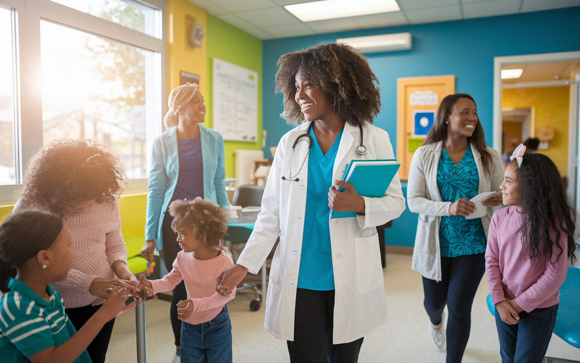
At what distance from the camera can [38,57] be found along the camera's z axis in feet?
9.70

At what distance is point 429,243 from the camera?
2.07 meters

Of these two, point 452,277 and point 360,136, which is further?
point 452,277

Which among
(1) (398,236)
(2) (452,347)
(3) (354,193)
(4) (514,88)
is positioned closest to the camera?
(3) (354,193)

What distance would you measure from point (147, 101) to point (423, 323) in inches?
131

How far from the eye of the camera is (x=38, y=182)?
1.32m

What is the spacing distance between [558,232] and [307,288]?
951mm

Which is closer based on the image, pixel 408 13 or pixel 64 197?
pixel 64 197

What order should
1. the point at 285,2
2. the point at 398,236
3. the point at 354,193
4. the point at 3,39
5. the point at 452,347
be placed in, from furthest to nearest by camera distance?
the point at 398,236 > the point at 285,2 > the point at 3,39 > the point at 452,347 > the point at 354,193

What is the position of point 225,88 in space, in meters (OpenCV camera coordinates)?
(-0.80, -1.15, 4.93)

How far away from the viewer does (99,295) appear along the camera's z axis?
4.30 feet

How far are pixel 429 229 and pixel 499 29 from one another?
3710 millimetres

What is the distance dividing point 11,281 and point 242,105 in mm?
4420

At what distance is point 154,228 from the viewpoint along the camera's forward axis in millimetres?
2281

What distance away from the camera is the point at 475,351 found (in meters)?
2.53

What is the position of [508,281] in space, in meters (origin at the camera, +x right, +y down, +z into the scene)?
(0.85, 0.39, 1.55)

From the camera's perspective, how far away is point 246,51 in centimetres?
539

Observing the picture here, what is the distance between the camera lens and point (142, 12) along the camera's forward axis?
394 centimetres

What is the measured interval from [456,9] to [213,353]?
4419mm

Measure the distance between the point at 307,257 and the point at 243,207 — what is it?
270 cm

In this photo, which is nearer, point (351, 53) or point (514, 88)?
point (351, 53)

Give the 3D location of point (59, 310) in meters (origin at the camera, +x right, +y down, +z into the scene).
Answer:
(-0.65, 0.36, 1.12)

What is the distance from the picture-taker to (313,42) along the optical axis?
212 inches
